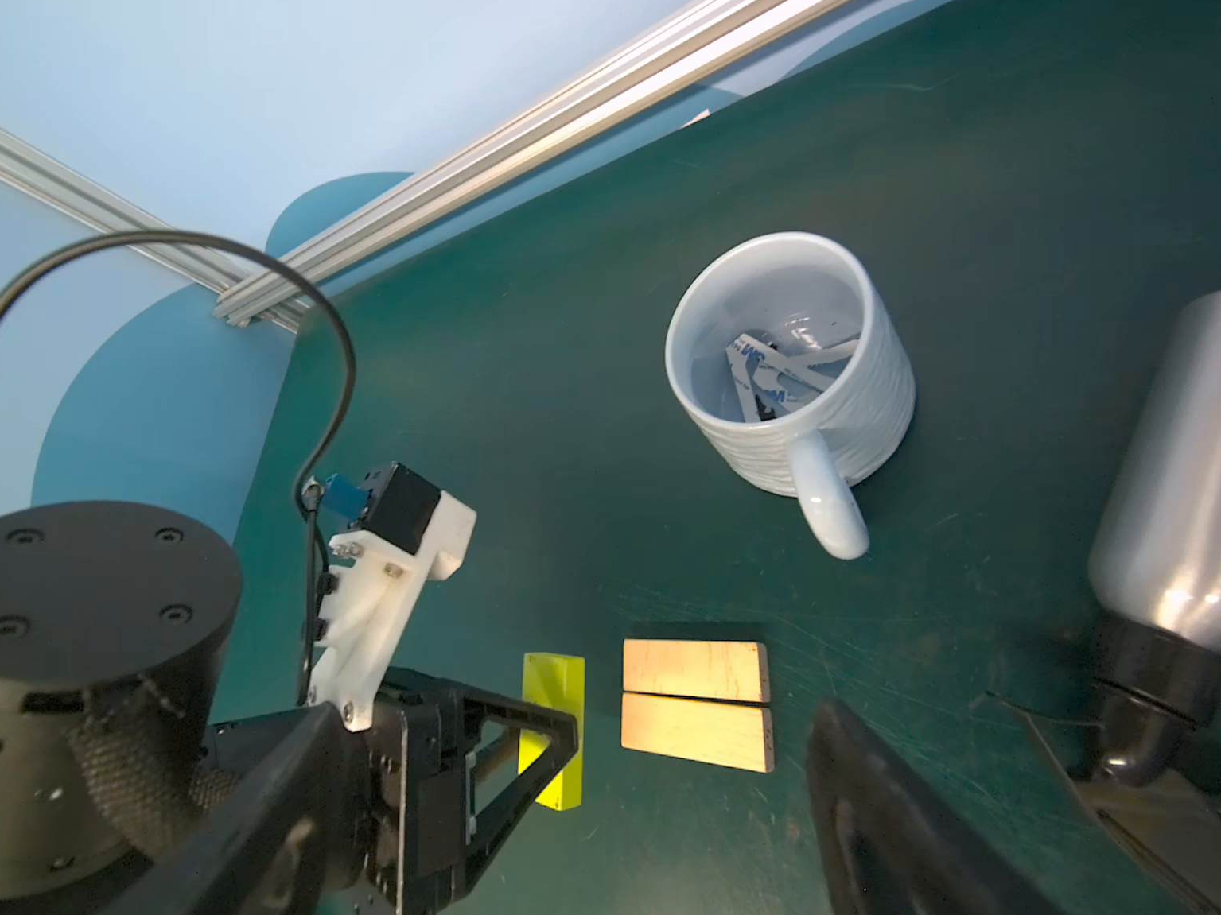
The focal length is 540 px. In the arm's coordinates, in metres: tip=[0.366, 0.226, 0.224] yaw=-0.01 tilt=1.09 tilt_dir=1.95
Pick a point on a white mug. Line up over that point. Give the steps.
White mug: at (786, 283)
Going straight down, the gripper lands at: (826, 729)
Error right in the picture ≈ 0.037 m (as if seen from straight overhead; perspective puts the point's pixel left of the landing spot)
Error up in the picture ≈ 0.183 m
Picture right, in the arm's axes = (cos(yaw), sin(yaw)) = (cos(-0.01), sin(-0.01)) = (1.000, -0.010)
Picture up, in the arm's axes = (-sin(yaw), cos(yaw)) = (0.010, 1.000)
Move = error right × picture right + error up × picture up = 0.037 × (1.000, -0.010) + 0.183 × (0.010, 1.000) = (0.039, 0.183) m
New position = tip + move = (0.366, 0.226) + (0.039, 0.183) = (0.405, 0.409) m
Length of the move = √(0.039² + 0.183²) = 0.187 m
Lined up to begin with (within 0.02 m)? 0.187 ≥ 0.02, so no
